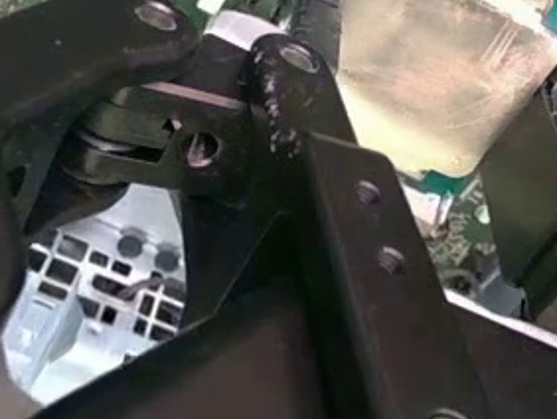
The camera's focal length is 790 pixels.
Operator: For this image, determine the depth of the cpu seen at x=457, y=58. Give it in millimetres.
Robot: 140 millimetres
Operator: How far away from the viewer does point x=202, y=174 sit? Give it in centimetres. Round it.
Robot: 11 centimetres
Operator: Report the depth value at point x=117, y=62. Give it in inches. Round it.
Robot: 4 inches
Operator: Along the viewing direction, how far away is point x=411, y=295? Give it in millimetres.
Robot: 76 millimetres
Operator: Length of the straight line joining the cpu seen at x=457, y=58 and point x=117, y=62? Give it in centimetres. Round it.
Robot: 7 centimetres
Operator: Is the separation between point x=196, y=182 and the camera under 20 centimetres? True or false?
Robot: true
